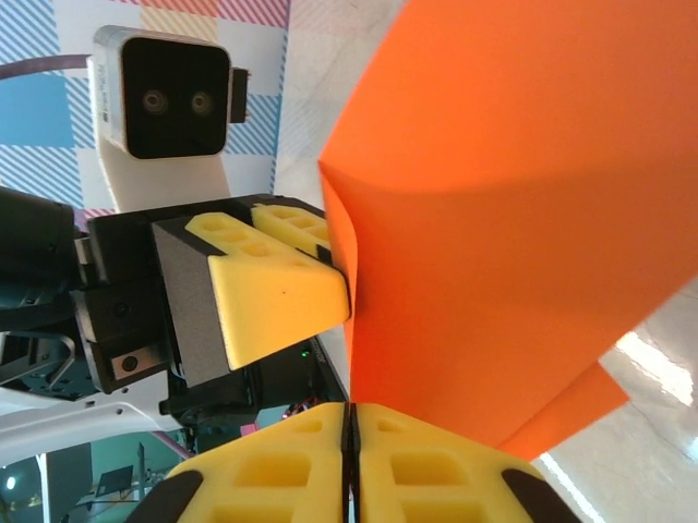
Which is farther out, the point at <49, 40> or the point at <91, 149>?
the point at <91, 149>
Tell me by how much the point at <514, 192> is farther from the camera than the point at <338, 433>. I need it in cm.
approx. 3.1 cm
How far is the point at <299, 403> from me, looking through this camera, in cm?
approx. 44.6 cm
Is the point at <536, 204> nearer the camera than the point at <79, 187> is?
yes
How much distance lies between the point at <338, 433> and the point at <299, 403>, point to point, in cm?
approx. 39.1 cm
